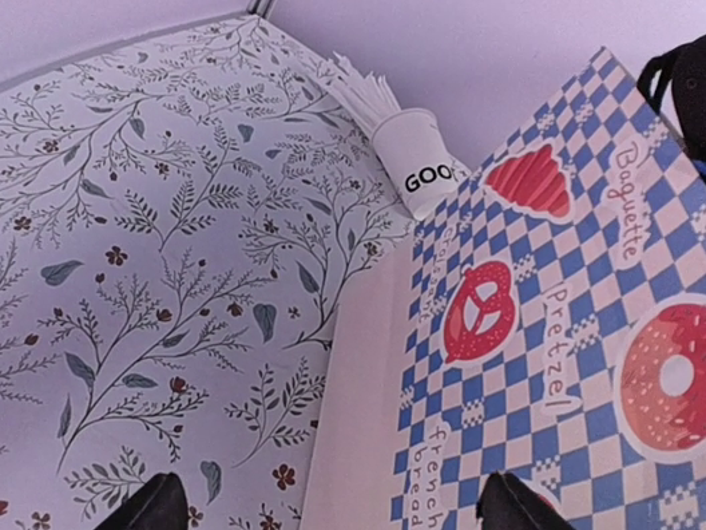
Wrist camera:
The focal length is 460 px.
Q1. Which is at a greater distance from the camera, pixel (433, 34) or pixel (112, 19)?
A1. The farther one is pixel (433, 34).

Q2. I want to know how far pixel (615, 474) is from the camera. A rough figure will do.
A2. 5 in.

Q3. I need the actual distance from pixel (306, 392) to pixel (433, 34), not the on-screen one. A rough figure will do.
A3. It's about 22 in.

Q4. How far away from the viewer does pixel (273, 490) sit? A rough figure will do.
A4. Pixel (273, 490) sits about 11 in away.

Q5. How far from the camera would you say pixel (540, 60) is? A rough figure will do.
A5. I'd say 23 in.

Q6. Can you tell me which is farther away, pixel (306, 392) or pixel (564, 32)?
A6. Farther: pixel (564, 32)

